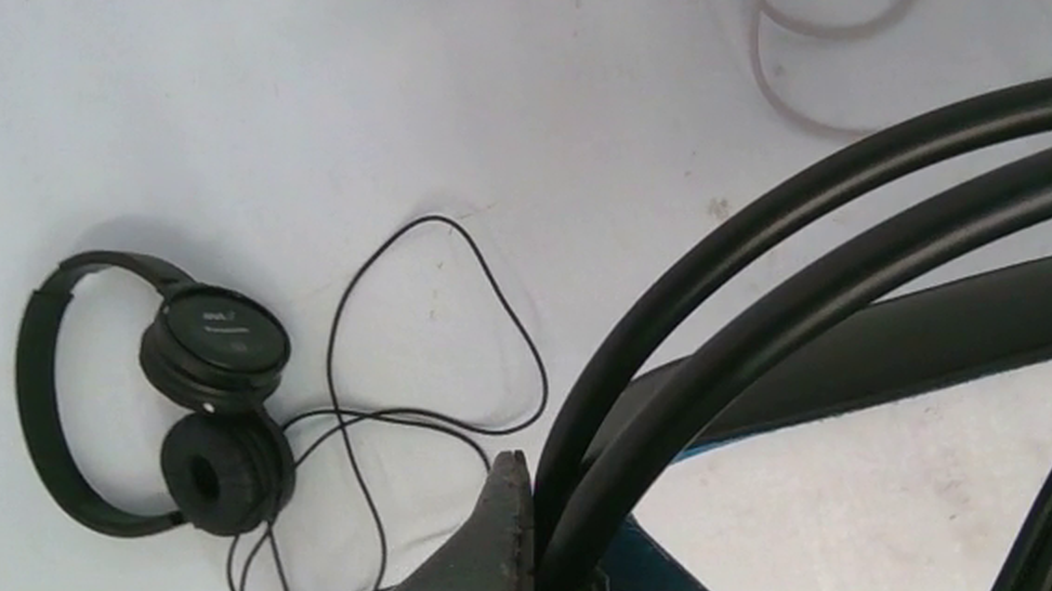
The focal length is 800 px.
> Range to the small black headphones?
15.6 inches from the camera.
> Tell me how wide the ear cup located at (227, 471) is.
About 2.7 inches across.
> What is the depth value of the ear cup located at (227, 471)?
Somewhere near 15.8 inches.
